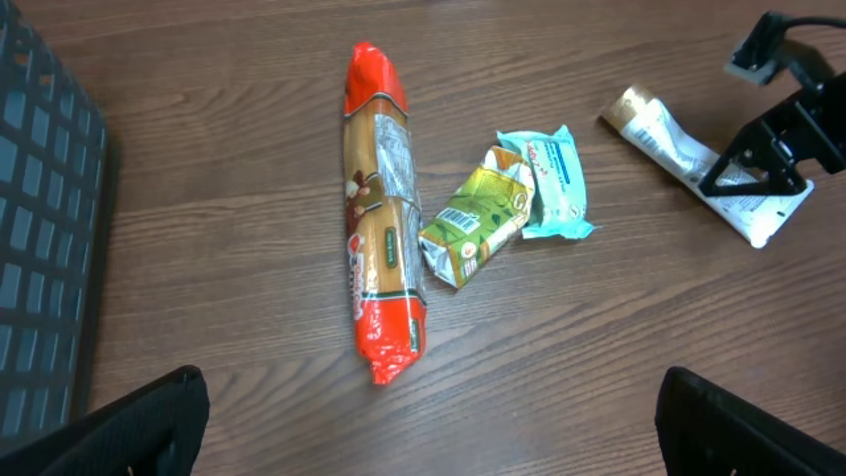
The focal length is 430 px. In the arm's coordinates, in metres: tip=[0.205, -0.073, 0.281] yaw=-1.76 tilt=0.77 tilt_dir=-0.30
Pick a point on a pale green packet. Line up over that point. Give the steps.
Pale green packet: pixel (559, 205)
Where the gripper would land: (388, 381)
Offset right in the picture ≈ 0.150 m
Offset up in the picture ≈ 0.152 m
Picture right, in the arm's axes = (cos(yaw), sin(yaw)) = (cos(-1.76), sin(-1.76)) = (-0.188, -0.982)
Picture up, in the arm's axes = (-sin(yaw), cos(yaw)) = (0.982, -0.188)
Move = offset right × picture right + offset up × picture up = 0.150 × (-0.188, -0.982) + 0.152 × (0.982, -0.188) = (0.121, -0.176) m
Goal = tip + move = (0.205, -0.073) + (0.121, -0.176) = (0.326, -0.249) m
Distance to move = √(0.121² + (-0.176)²) = 0.214 m
Lined up already (within 0.02 m)? 0.214 ≥ 0.02, so no
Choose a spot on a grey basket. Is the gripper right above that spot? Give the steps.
Grey basket: pixel (57, 169)
Where the gripper would land: (388, 381)
Offset right in the picture ≈ -0.240 m
Offset up in the picture ≈ 0.139 m
Picture right, in the arm's axes = (cos(yaw), sin(yaw)) = (cos(-1.76), sin(-1.76)) = (-0.188, -0.982)
Picture up, in the arm's axes = (-sin(yaw), cos(yaw)) = (0.982, -0.188)
Move = offset right × picture right + offset up × picture up = -0.240 × (-0.188, -0.982) + 0.139 × (0.982, -0.188) = (0.182, 0.210) m
Goal = tip + move = (0.205, -0.073) + (0.182, 0.210) = (0.387, 0.137) m
Distance to move = √(0.182² + 0.210²) = 0.278 m
Lined up (within 0.02 m)? 0.278 ≥ 0.02, so no
